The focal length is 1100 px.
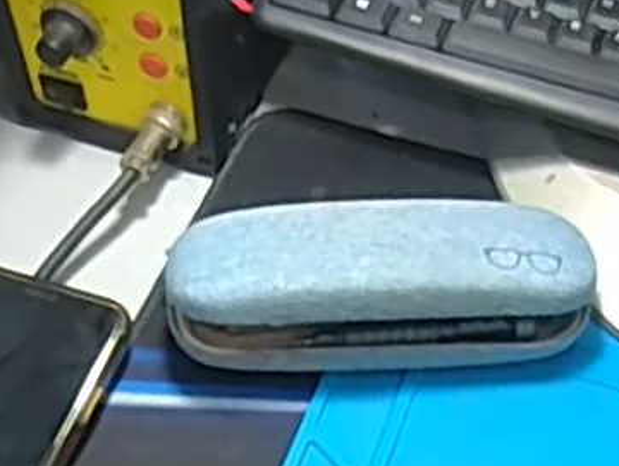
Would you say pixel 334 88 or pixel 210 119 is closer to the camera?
pixel 210 119

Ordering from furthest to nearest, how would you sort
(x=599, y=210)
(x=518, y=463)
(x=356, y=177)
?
(x=356, y=177)
(x=599, y=210)
(x=518, y=463)

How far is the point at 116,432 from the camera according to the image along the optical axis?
1.341 feet

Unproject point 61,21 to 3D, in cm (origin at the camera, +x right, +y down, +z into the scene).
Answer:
(-9.9, -8.5, 45.1)

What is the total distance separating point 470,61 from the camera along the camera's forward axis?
0.453 metres

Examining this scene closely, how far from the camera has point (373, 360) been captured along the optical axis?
410 millimetres

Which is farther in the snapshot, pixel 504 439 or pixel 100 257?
pixel 100 257

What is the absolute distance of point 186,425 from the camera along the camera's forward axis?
0.411m

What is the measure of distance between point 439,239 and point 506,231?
2.7cm

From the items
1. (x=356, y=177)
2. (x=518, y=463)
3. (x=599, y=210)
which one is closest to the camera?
(x=518, y=463)

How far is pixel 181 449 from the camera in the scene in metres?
0.404

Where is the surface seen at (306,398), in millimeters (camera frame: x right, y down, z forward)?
(-1, 62, 413)

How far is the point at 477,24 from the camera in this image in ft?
1.508

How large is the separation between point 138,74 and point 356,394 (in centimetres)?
16.3

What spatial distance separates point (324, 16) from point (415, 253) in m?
0.127

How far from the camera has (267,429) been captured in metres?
0.407

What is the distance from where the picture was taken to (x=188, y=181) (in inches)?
19.40

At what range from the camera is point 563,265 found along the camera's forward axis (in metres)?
0.394

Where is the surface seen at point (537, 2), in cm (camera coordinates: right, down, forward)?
(9.8, -9.9, 46.9)

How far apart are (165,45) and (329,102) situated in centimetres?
10.2

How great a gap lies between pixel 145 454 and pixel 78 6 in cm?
18.1

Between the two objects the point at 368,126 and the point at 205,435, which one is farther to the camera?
the point at 368,126

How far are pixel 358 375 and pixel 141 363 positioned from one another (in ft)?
0.276
